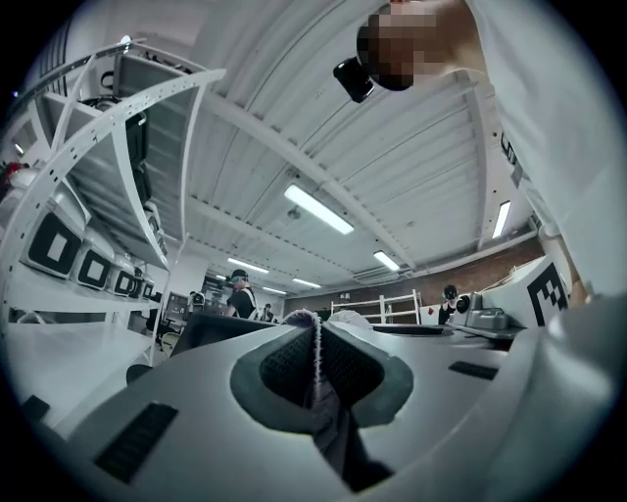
> In this picture, how far from the camera is the surface at (246, 256)? I need it in m. Tell me briefly.
Roughly 4.42 m.
> In this picture, how far from the camera is the surface at (308, 281)? I need it in m. Tell me briefly.
Roughly 5.13 m.
> In this picture, how far from the camera is the surface at (287, 233)? I need it in m. Tell me briefly.
Roughly 3.23 m.
> In this picture, how far from the camera is the surface at (409, 299)? I need it in m. Tell me briefly.
Roughly 3.79 m.
> In this picture, how far from the camera is the surface at (299, 293)? I need it in m. Tell me briefly.
Roughly 5.78 m.
> In this picture, how far from the camera is the surface at (290, 197)? I need it in m. Tell me briefly.
Roughly 1.79 m.
> i need the depth for the surface at (293, 276)
I need it in m. Tell me briefly.
It's 5.17 m away.
> Length of the straight line joining the surface at (299, 293) and the surface at (308, 281)? I need it in m. Tell me briefly.
They're about 0.99 m apart.
